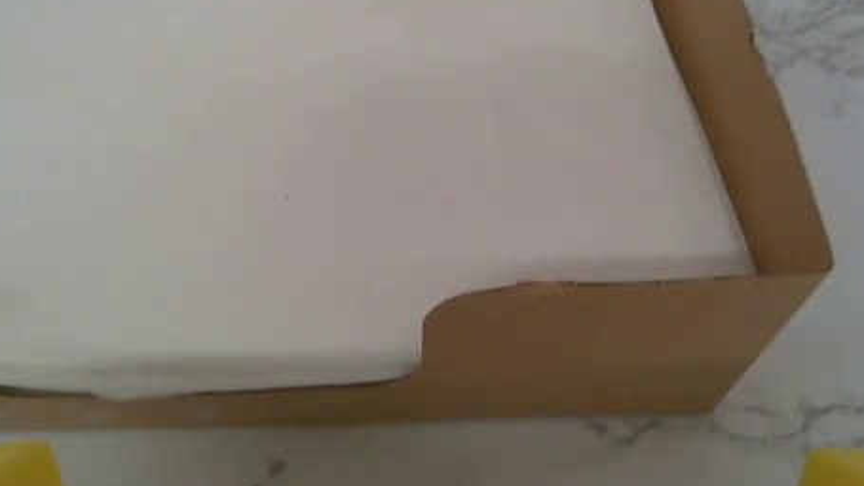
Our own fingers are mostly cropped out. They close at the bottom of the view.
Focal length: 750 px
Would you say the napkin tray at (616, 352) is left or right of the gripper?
Right, I think.
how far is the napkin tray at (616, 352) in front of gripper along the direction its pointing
37 mm.
